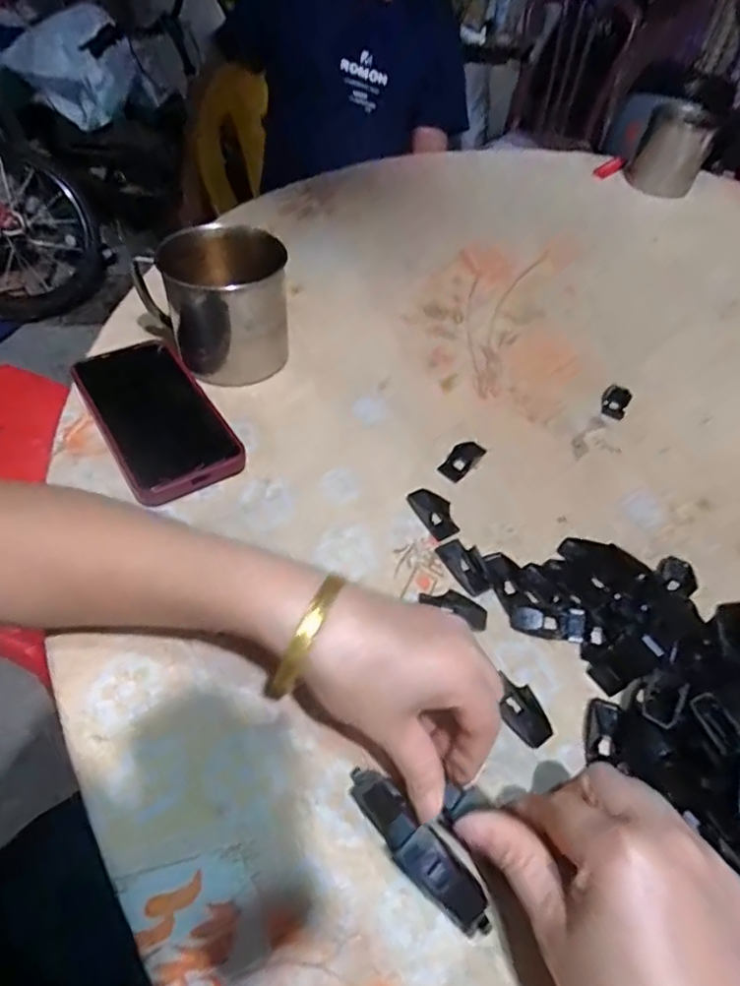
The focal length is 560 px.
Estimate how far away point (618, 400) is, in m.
0.483
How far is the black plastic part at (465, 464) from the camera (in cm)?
42.3
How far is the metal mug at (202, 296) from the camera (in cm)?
45.8
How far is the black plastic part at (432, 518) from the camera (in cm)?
38.9
